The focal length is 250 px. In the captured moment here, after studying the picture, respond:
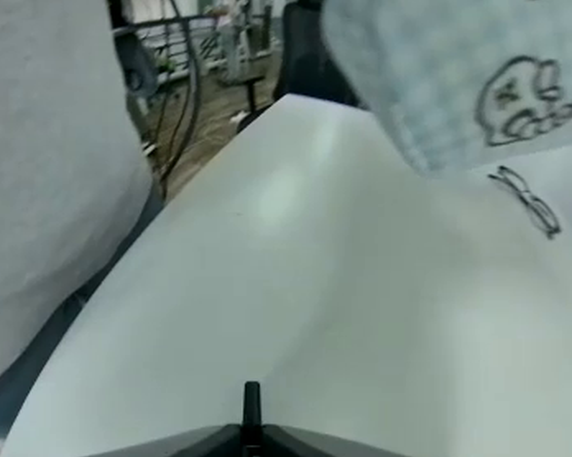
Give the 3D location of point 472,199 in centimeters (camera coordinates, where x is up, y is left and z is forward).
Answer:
(4.5, -22.1, 27.6)

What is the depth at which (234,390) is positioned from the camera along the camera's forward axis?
0.113m

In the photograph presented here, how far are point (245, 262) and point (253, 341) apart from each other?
0.192 ft

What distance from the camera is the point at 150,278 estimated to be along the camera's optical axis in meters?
0.156

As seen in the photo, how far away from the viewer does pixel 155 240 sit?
180mm

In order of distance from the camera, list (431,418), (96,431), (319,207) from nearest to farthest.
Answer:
(96,431) < (431,418) < (319,207)

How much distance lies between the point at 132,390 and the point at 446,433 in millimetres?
190

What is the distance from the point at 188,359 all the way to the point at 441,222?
0.824 ft

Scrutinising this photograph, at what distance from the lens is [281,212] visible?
0.692 ft

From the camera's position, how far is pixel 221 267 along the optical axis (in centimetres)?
16.6

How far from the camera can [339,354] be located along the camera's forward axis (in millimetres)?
131

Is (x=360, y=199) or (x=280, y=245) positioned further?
(x=360, y=199)

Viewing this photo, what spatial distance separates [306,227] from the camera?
202mm

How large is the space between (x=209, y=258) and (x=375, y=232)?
135mm

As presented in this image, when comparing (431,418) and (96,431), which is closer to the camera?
(96,431)

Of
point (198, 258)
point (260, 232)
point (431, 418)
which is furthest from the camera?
point (260, 232)

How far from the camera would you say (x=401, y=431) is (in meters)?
0.102

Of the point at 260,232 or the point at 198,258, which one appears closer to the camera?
the point at 198,258

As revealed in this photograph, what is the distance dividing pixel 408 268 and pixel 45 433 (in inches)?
11.09

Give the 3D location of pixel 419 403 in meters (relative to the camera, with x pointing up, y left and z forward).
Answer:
(-0.096, -0.083, 0.115)

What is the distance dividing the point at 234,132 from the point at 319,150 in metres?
1.748

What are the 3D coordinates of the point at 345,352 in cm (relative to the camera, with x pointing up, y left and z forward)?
(-7.1, -3.7, 13.3)

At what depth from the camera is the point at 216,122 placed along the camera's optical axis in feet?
6.492
